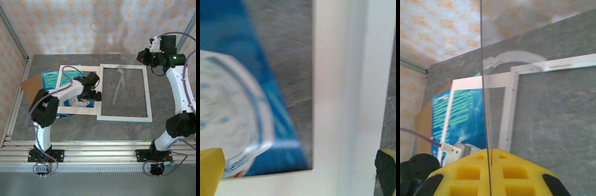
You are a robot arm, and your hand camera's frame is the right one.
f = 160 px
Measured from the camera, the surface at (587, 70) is 38 centimeters away.
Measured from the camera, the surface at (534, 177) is 6 centimeters away.
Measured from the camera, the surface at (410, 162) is 27 centimeters away.
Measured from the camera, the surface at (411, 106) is 84 centimeters away.
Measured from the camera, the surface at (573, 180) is 34 centimeters away.
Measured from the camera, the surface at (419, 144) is 72 centimeters away.
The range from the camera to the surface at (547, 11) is 43 centimeters.
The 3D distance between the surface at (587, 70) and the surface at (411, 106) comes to 82 centimeters.
